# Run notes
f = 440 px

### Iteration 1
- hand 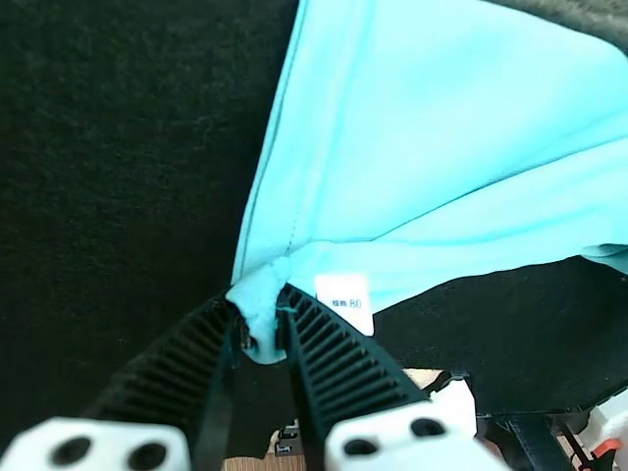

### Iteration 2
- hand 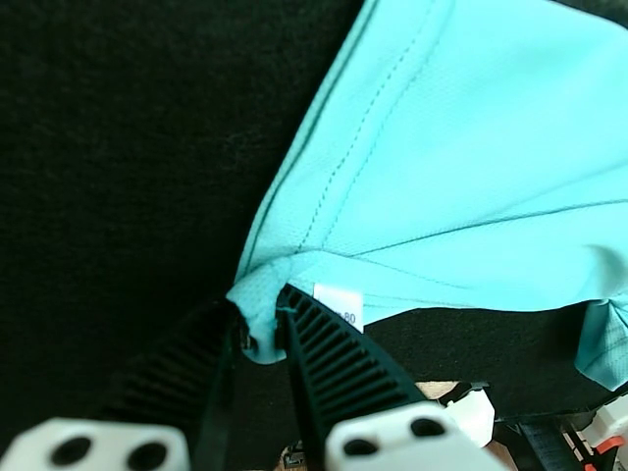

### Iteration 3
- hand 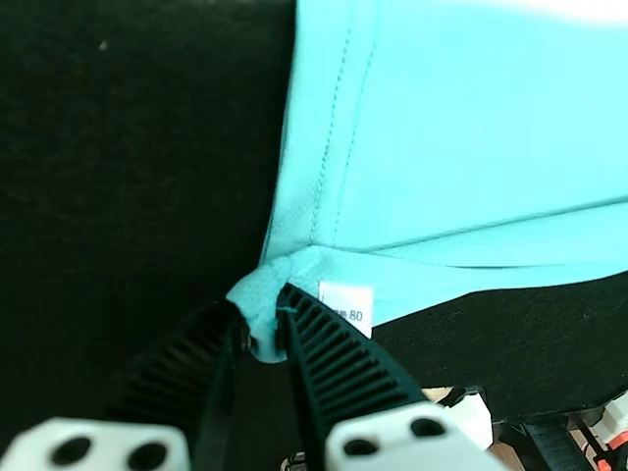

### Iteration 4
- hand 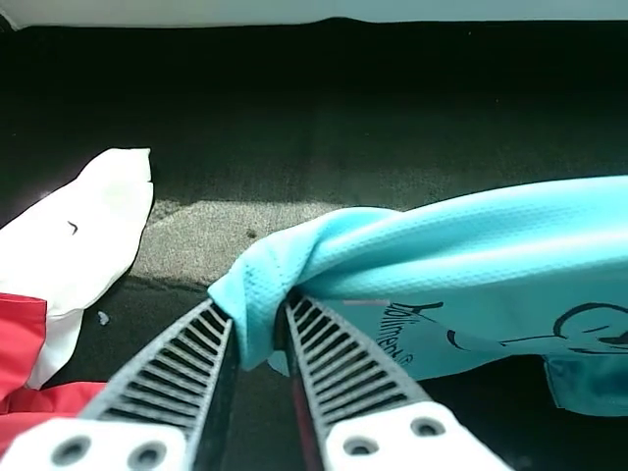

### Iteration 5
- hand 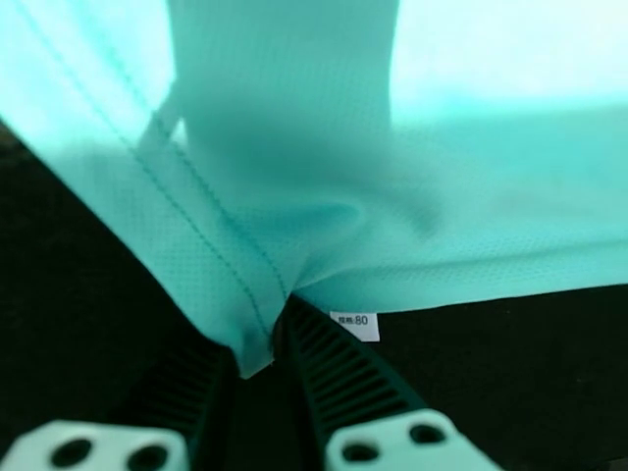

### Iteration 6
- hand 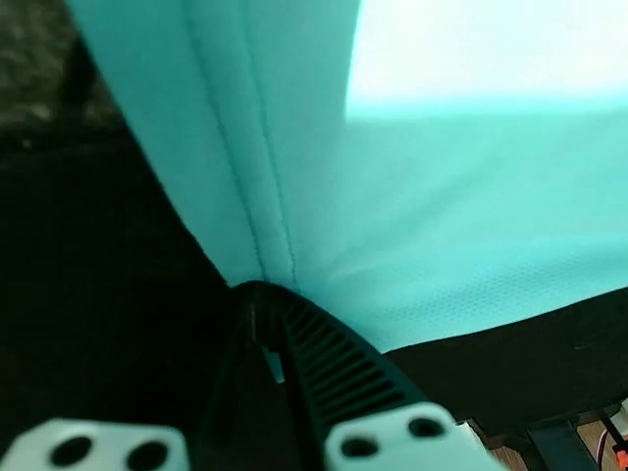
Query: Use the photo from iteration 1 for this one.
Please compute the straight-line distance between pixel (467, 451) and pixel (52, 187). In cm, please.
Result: The segment joining pixel (467, 451) and pixel (52, 187) has a length of 15.6 cm.
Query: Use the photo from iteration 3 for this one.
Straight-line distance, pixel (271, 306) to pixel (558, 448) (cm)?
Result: Pixel (271, 306) and pixel (558, 448) are 29.0 cm apart.
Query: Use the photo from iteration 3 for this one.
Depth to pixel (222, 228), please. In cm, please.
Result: The depth of pixel (222, 228) is 15.0 cm.
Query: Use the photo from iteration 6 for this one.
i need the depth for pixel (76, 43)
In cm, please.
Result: Relative to the camera, pixel (76, 43) sits at a depth of 8.1 cm.
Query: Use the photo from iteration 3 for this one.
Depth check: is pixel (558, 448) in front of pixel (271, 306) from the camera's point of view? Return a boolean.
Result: False
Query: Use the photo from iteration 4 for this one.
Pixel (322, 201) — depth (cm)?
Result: By my estimate, pixel (322, 201) is 44.7 cm from the camera.
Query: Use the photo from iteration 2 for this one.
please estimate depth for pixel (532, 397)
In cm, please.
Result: Relative to the camera, pixel (532, 397) sits at a depth of 28.9 cm.
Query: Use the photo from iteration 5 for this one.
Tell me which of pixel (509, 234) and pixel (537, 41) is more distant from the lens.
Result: Looking at pixel (509, 234) and pixel (537, 41), the one further back is pixel (509, 234).
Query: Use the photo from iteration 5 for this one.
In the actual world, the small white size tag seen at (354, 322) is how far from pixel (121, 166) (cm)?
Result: The distance of the small white size tag seen at (354, 322) from pixel (121, 166) is about 8.1 cm.
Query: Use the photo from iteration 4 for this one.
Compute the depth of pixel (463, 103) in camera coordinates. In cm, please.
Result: By my estimate, pixel (463, 103) is 46.4 cm from the camera.
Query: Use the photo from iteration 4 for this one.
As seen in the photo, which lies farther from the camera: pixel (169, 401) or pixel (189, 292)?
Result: Of the two, pixel (169, 401) and pixel (189, 292), the farther is pixel (189, 292).
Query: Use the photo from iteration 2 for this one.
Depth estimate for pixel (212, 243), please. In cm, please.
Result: The estimated depth of pixel (212, 243) from the camera is 15.0 cm.
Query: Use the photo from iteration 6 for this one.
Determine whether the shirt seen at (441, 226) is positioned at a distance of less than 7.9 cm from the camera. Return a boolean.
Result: False
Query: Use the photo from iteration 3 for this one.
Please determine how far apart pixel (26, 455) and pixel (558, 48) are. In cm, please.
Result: As the crow flies, pixel (26, 455) to pixel (558, 48) is 15.3 cm.
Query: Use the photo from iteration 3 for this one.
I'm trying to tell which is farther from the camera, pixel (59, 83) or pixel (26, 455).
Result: Out of pixel (59, 83) and pixel (26, 455), the one further from the camera is pixel (59, 83).
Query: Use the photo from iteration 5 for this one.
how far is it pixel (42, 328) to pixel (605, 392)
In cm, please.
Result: The actual distance between pixel (42, 328) and pixel (605, 392) is close to 22.0 cm.
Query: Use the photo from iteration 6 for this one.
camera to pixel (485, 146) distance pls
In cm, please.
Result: From where the picture was taken, pixel (485, 146) is about 12.2 cm away.
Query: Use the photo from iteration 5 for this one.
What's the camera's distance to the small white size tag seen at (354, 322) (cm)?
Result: Along the camera's viewing axis, the small white size tag seen at (354, 322) is 13.9 cm out.
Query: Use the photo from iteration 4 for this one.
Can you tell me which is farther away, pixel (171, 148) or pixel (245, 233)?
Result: Of the two, pixel (171, 148) and pixel (245, 233), the farther is pixel (171, 148).
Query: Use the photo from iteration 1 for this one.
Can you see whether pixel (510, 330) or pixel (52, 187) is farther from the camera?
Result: Between pixel (510, 330) and pixel (52, 187), the greater distance from the camera belongs to pixel (510, 330).
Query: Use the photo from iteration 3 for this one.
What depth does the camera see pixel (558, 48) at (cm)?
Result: The distance between the lens and pixel (558, 48) is 12.4 cm.
